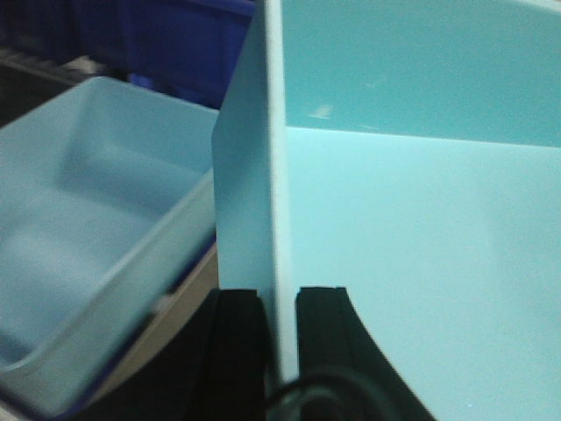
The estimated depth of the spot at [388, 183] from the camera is 23.7 centimetres.
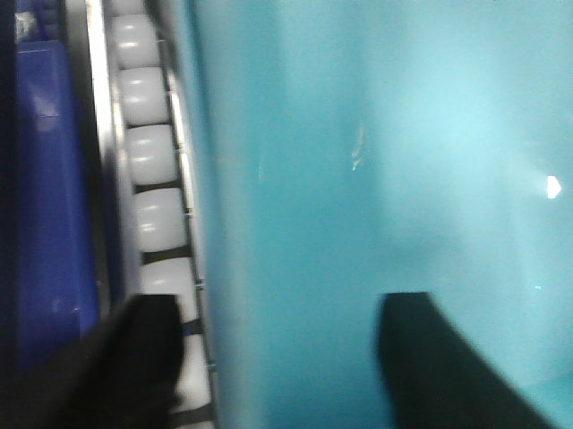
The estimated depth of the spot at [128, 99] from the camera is 23.0 centimetres.
